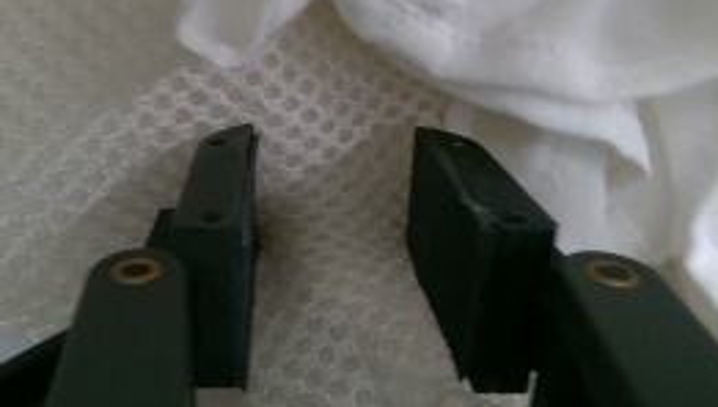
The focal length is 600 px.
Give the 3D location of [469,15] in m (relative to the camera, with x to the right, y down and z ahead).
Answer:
(0.018, -0.032, 0.103)

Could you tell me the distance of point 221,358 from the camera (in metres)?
0.080

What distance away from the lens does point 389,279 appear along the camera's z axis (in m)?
0.118

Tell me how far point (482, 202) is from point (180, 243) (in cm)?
4.0

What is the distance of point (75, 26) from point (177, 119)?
0.077 ft

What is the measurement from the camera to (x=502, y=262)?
3.12 inches

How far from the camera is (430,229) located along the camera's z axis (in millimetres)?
97

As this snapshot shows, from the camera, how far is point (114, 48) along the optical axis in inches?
3.73

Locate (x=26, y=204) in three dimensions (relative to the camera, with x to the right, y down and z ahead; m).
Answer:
(-0.057, 0.000, 0.096)

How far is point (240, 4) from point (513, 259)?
0.057 metres

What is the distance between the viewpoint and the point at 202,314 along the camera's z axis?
3.03 inches

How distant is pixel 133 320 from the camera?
6.2cm

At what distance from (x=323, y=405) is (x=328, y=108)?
2.19 inches

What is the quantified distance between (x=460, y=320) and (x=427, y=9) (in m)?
0.050

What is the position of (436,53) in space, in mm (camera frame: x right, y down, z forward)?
(13, -25, 102)

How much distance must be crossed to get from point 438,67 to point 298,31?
0.025 meters

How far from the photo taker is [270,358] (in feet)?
0.367

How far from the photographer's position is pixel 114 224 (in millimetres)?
104
